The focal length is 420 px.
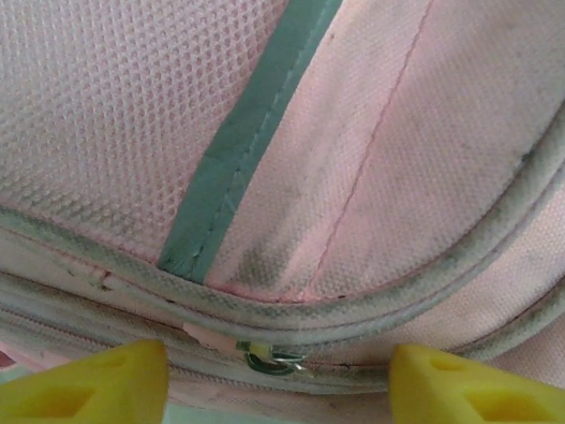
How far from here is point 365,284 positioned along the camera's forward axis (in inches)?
3.25

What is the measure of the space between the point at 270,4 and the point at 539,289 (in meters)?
0.080

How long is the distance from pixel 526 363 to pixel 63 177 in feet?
0.346

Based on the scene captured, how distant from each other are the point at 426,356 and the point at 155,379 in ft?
0.184

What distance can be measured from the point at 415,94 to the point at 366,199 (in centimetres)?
2.2

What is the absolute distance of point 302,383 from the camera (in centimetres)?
9.8

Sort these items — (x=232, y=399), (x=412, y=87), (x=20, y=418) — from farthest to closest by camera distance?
(x=232, y=399)
(x=412, y=87)
(x=20, y=418)

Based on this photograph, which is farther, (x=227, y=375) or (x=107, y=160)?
(x=227, y=375)

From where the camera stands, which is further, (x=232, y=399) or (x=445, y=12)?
(x=232, y=399)

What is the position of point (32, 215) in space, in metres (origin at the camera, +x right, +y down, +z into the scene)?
(-0.045, 0.001, 0.075)

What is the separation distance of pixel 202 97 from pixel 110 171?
2.1 centimetres

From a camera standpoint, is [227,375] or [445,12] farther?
[227,375]

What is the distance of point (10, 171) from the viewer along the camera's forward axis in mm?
74

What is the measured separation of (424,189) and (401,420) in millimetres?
49

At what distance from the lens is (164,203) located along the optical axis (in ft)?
0.247

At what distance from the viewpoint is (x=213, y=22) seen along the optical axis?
0.227 ft

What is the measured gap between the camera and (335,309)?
0.082 m

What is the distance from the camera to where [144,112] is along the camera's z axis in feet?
0.236

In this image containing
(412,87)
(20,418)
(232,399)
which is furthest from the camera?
(232,399)

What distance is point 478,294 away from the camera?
0.293 feet

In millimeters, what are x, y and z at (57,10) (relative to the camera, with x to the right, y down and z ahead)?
(-37, -34, 69)

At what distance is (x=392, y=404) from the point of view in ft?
0.310

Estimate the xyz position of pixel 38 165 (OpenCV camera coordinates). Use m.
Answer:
(-0.044, -0.008, 0.074)
